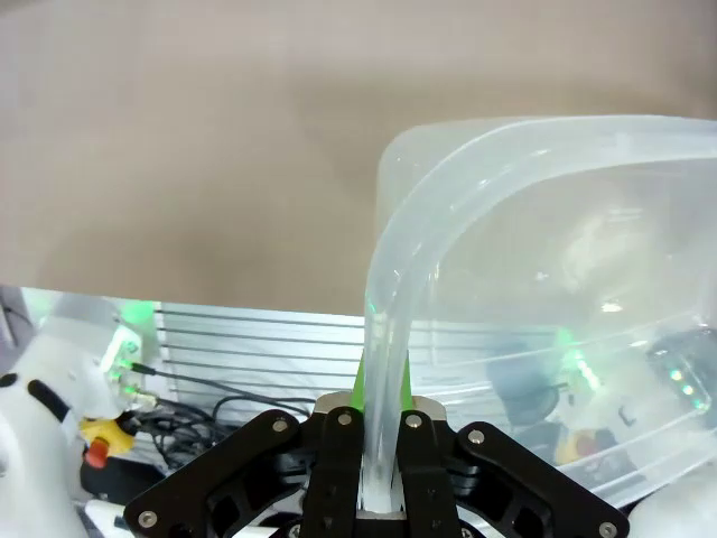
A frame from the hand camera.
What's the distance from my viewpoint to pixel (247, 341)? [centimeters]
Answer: 54.2 cm.
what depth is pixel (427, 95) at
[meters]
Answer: 0.279 m.
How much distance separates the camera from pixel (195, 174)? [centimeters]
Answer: 29.2 cm.
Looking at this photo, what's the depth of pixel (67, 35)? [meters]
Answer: 0.221 m.
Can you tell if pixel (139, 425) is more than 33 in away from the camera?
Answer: No.
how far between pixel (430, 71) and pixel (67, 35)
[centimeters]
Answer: 29.2 cm.
